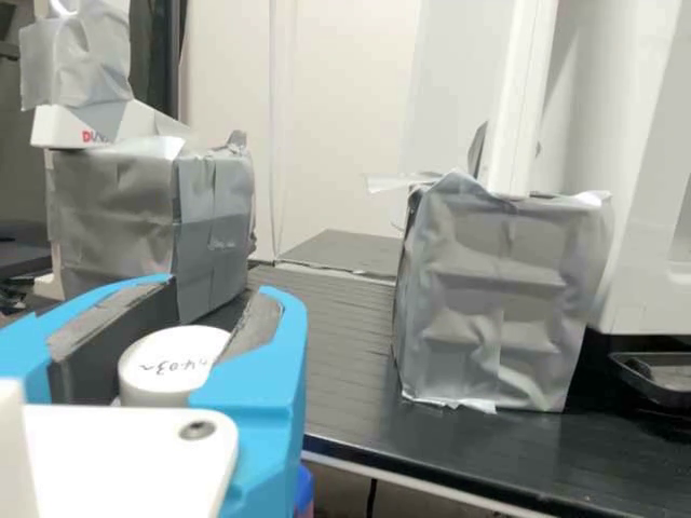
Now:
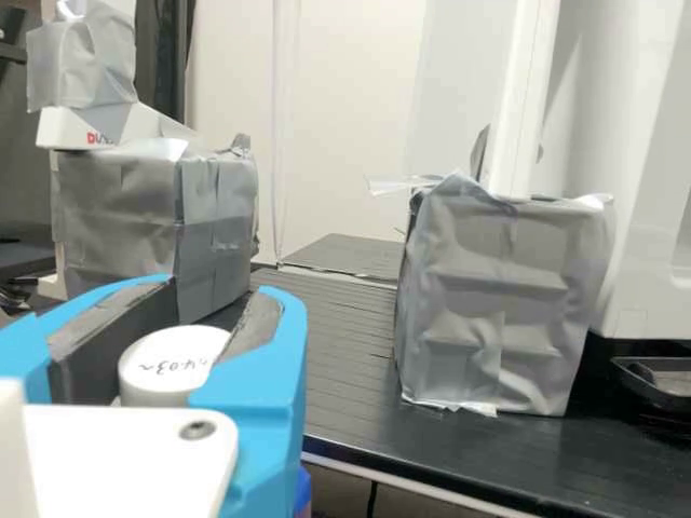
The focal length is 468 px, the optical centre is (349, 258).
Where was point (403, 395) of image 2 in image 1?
[403, 393]
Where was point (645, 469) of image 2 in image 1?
[643, 465]
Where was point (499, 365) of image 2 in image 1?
[498, 362]
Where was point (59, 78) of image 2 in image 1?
[54, 76]
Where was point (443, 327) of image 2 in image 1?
[442, 325]
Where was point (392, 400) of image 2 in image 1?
[392, 398]
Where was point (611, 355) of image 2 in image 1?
[609, 351]
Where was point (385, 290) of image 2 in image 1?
[383, 287]
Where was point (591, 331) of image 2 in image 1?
[589, 328]
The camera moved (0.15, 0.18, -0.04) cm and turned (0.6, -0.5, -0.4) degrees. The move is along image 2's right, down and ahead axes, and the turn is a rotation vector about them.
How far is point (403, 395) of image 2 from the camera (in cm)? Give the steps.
Match in image 1: (403, 393)
Lens distortion: small
Without the rotation = (403, 393) rotated by (-0.6, 0.5, 0.4) degrees = (406, 399)
Shift in y = 399 - 395 = 4 px, too small to triangulate
Estimated depth: about 25.8 cm
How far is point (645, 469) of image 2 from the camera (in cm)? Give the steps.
Match in image 1: (643, 465)
Lens distortion: small
Without the rotation = (643, 465) rotated by (-0.6, 0.5, 0.4) degrees = (649, 474)
Shift in y = 474 - 469 = 5 px, too small to triangulate
Estimated depth: about 21.9 cm
